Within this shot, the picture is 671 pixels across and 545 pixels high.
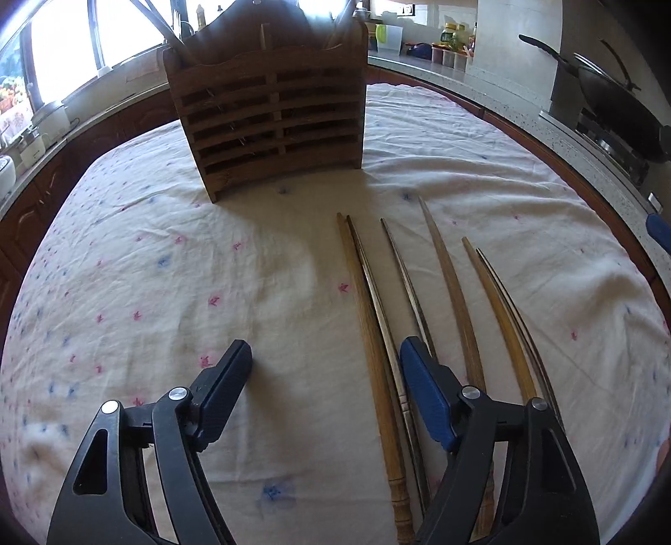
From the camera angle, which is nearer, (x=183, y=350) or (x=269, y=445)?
(x=269, y=445)

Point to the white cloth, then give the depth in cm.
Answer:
[147,268], 15.5 cm

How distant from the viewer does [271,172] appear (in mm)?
200

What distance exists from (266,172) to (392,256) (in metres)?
0.124

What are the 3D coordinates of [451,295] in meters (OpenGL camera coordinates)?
(0.074, -0.012, -0.136)

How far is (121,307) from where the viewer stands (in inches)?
5.33

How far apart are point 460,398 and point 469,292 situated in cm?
8.5

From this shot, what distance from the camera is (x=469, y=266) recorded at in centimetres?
14.8

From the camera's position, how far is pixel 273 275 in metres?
0.149

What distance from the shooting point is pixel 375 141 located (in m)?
0.257

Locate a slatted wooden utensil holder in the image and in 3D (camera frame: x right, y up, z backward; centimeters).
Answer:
[269, 113], at (-3.9, 11.8, -16.0)

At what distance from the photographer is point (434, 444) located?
0.291 ft

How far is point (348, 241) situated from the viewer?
162 mm

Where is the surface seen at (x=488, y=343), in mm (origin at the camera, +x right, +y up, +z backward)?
(90, -37, -116)

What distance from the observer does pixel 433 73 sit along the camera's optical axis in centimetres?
43.2

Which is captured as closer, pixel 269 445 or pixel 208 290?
pixel 269 445

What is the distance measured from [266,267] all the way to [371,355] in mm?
79

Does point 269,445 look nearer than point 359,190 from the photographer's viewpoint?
Yes

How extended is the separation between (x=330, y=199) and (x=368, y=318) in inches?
4.00
